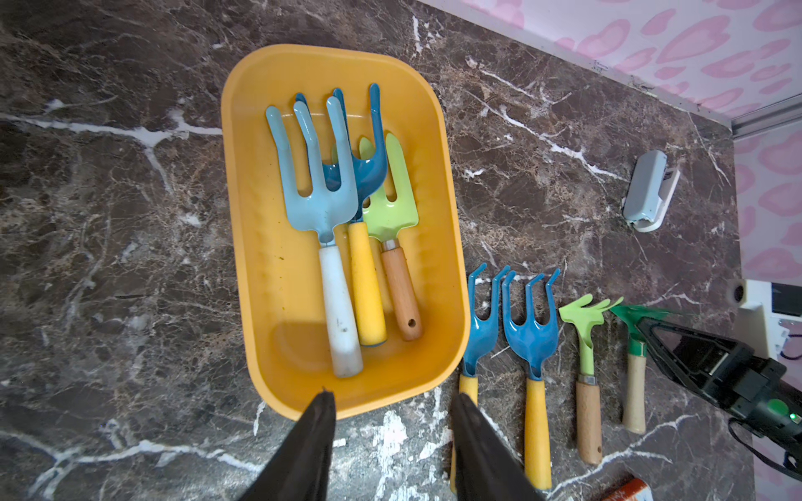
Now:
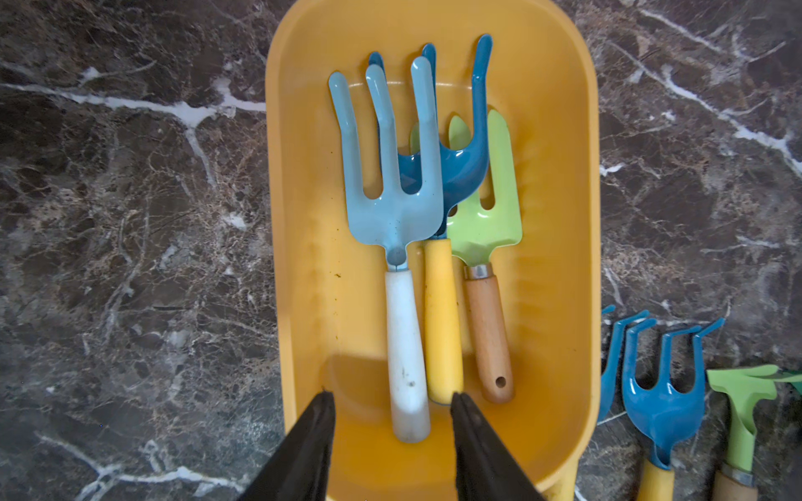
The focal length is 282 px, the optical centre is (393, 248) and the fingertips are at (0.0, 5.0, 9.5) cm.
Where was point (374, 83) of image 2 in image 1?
[300, 114]
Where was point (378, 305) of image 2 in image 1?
[315, 278]
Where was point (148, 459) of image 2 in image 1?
[109, 437]
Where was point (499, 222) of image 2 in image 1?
[401, 210]
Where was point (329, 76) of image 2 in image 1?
[266, 108]
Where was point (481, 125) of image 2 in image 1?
[380, 142]
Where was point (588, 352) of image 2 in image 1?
[460, 291]
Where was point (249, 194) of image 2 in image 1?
[203, 198]
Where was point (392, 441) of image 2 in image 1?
[333, 380]
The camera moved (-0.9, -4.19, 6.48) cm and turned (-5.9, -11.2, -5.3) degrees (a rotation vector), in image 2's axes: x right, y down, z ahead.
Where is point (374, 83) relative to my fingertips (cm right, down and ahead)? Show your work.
Same point in image 1: (300, 114)
Lens distortion: small
Without the rotation = (300, 114) rotated by (5.9, 11.2, 5.3) degrees = (369, 77)
Disparity in y = 77 - 83 = -6 px, too small to triangulate
Depth by eye ≈ 16.8 cm
Right of the camera ≈ -1.2 cm
Down from the camera ≈ -9.2 cm
From the fingertips = (right, down, depth) - fingertips = (-1.2, -9.2, 16.8) - (0.0, 5.0, 9.5) = (-1.2, -14.2, 7.3) cm
Is that point where the fingertips would close? no
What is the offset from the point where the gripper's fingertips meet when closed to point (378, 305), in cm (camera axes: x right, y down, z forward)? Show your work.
Same point in image 1: (315, 278)
Lens distortion: small
Without the rotation = (315, 278) rotated by (5.9, 11.2, 5.3) degrees = (371, 244)
Disparity in y = 244 - 305 = -61 px
Pixels from centre = 244 - 248 = -4 px
Depth = (focal length × move down - pixels from centre × move ahead) / disparity = (282 × (-4.19) - (-4) × 6.48) / (-61) = (-1181.58 - (-25.92)) / (-61) = -1155.66 / (-61) = 18.9 cm
Right of the camera ≈ -1.1 cm
Down from the camera ≈ 3.5 cm
From the fingertips = (right, down, depth) - fingertips = (-1.1, 3.5, 18.9) - (0.0, 5.0, 9.5) = (-1.1, -1.5, 9.4) cm
Is that point where the fingertips would close? no
